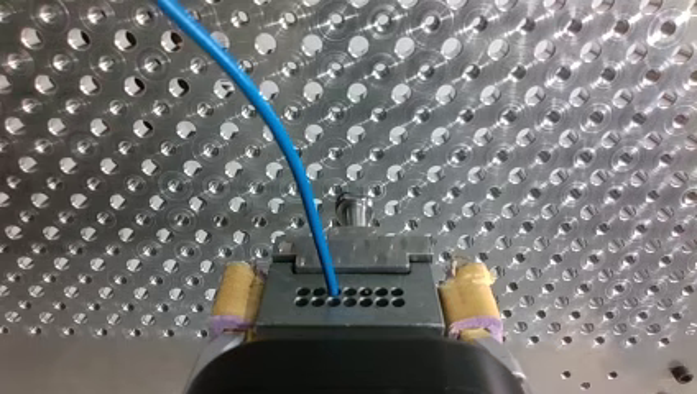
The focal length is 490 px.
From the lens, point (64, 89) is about 22.3 cm away.
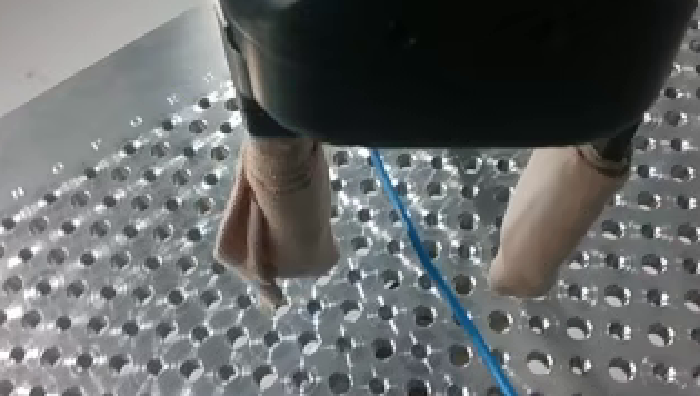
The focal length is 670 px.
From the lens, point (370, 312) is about 25.8 cm away.
